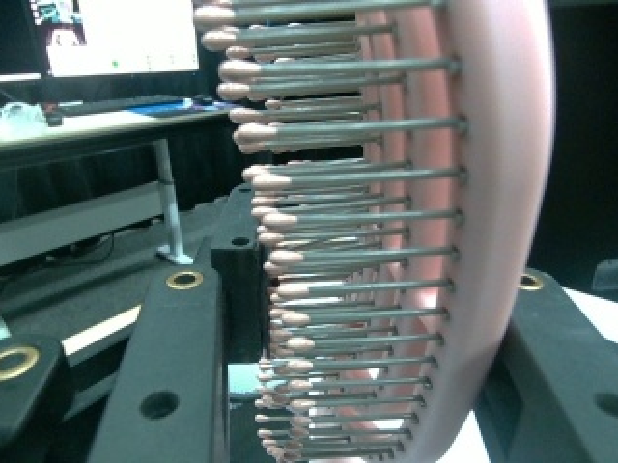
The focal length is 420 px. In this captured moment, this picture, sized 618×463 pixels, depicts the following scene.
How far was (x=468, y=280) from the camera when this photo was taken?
62 mm

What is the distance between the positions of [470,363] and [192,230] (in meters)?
2.209

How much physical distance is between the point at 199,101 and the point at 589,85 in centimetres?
125.6

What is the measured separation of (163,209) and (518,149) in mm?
1907

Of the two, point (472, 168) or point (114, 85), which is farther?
point (114, 85)

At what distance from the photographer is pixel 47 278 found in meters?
1.809

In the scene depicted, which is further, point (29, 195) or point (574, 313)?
point (29, 195)

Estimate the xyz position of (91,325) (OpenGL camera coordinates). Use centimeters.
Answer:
(-79.8, -34.4, -152.1)

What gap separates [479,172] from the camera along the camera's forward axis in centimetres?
5.5

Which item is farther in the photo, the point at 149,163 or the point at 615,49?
the point at 149,163

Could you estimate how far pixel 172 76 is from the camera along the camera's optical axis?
68.31 inches

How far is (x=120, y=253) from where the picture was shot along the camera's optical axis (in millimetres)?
2030

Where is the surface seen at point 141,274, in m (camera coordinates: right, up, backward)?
(-0.740, -0.193, -1.844)

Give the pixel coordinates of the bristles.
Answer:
(348, 251)

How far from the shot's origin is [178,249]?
74.49 inches

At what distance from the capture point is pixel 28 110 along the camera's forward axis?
1.082m

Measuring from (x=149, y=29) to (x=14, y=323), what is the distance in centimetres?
120.8

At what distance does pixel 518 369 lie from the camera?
6.3cm
